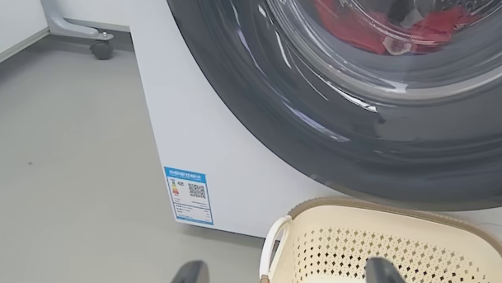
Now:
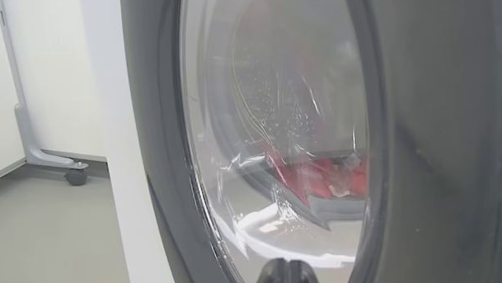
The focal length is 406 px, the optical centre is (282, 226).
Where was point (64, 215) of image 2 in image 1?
[92, 91]
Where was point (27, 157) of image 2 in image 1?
[50, 26]
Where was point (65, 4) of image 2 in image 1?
out of view
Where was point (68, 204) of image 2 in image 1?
[93, 79]
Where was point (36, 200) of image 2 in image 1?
[63, 75]
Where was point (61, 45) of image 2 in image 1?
out of view
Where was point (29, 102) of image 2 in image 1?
out of view
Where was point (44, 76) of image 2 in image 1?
out of view
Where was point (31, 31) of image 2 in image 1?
out of view
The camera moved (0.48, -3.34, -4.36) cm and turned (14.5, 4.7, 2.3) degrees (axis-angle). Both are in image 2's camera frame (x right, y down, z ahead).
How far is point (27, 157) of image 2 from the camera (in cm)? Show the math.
Same point in image 1: (50, 26)
Lens distortion: too large to triangulate
Estimated depth ≈ 119.8 cm
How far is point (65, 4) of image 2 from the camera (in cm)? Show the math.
Same point in image 1: out of view, so can't triangulate
Estimated depth ≈ 97.8 cm
